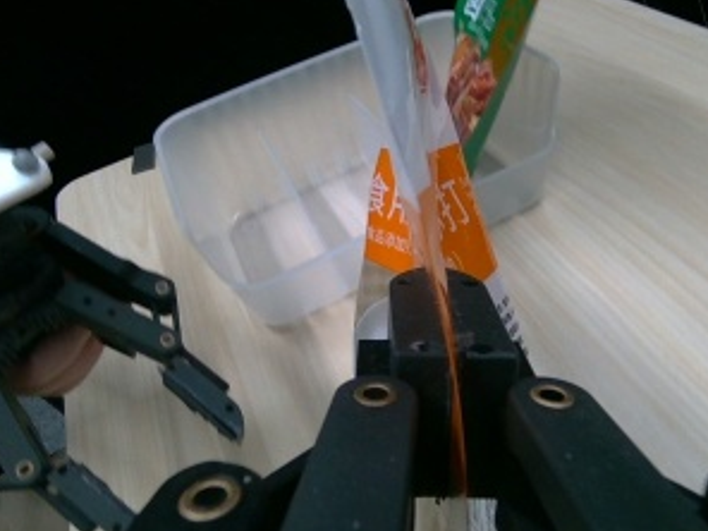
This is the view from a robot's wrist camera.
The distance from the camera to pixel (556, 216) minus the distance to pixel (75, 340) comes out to 114 millimeters.
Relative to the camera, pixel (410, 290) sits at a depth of 100 millimeters.
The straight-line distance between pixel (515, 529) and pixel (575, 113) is 421 millimeters.
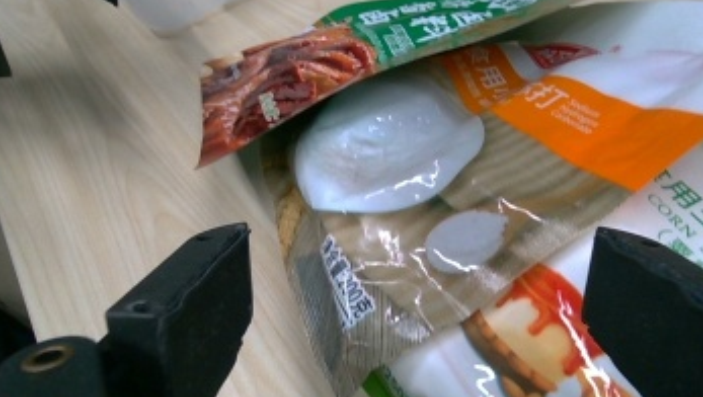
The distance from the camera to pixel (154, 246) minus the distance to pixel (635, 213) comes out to 82 millimeters.
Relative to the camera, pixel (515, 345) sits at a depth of 117 millimeters.
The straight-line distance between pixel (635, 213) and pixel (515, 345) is 61 millimeters.
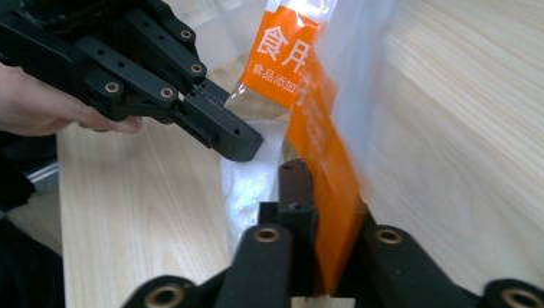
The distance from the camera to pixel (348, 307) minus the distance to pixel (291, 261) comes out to 104 millimeters.
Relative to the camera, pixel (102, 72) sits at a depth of 149 millimeters.
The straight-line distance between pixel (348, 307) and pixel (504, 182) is 121 millimeters.
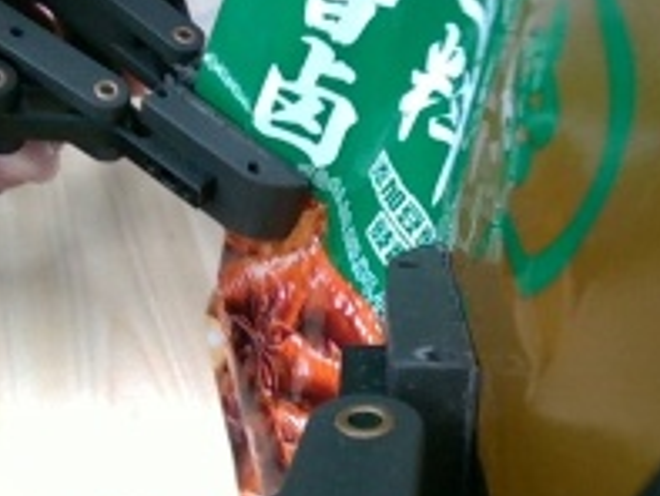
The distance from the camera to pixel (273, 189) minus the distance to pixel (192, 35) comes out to -26 millimeters.
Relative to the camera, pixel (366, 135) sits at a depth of 162 millimeters.
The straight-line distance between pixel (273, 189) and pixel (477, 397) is 96 millimeters.
